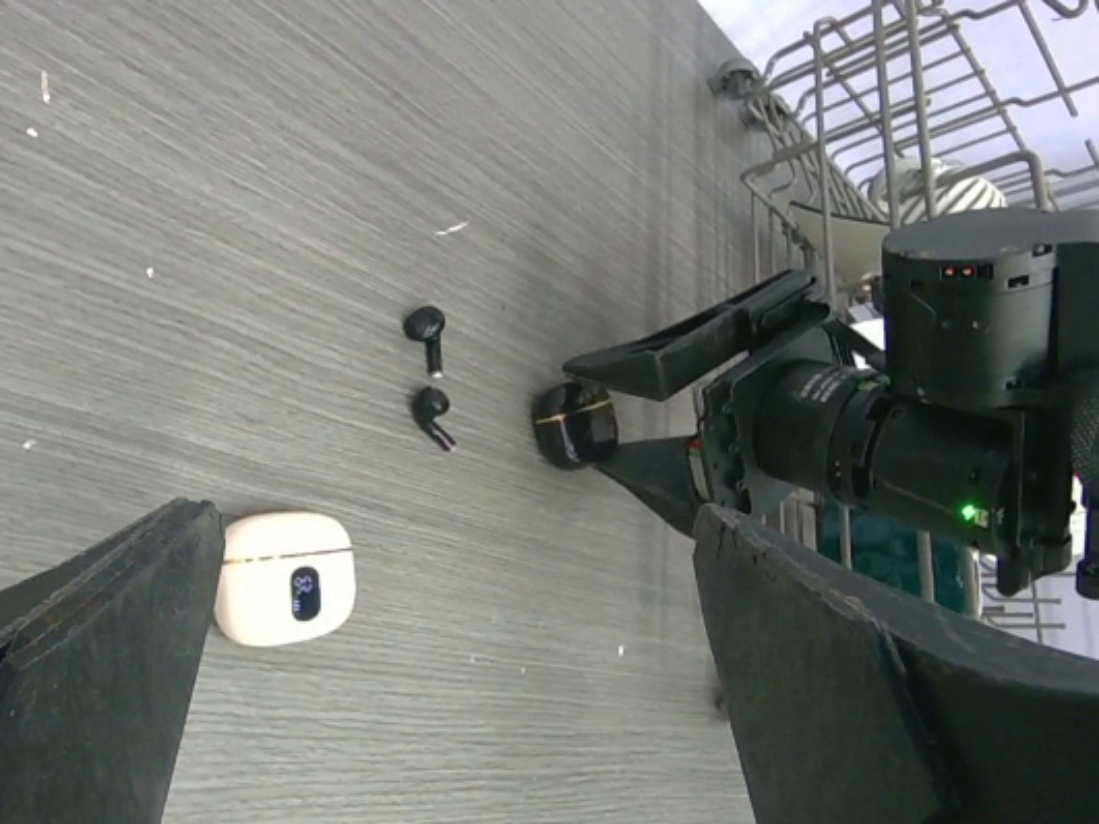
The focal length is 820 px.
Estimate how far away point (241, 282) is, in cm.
30.6
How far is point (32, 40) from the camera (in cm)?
26.4
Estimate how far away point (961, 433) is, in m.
0.287
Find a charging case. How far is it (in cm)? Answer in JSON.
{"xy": [288, 570], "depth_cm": 27.5}
